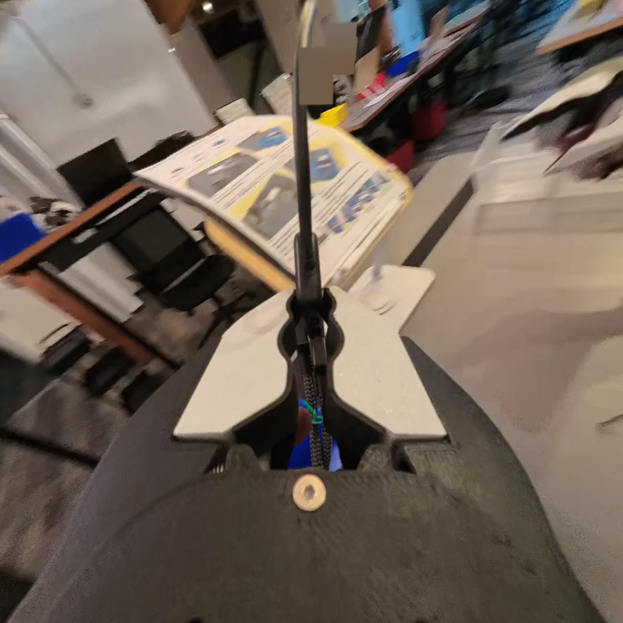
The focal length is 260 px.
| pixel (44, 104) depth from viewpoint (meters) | 2.918 |
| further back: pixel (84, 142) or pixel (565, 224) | pixel (84, 142) |
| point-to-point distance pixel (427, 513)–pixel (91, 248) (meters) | 1.554 |
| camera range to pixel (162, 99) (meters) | 3.589 |
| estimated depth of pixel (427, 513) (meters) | 0.046 |
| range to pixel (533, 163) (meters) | 0.513 |
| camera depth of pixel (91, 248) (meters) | 1.181 |
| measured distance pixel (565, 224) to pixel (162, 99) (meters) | 4.847 |
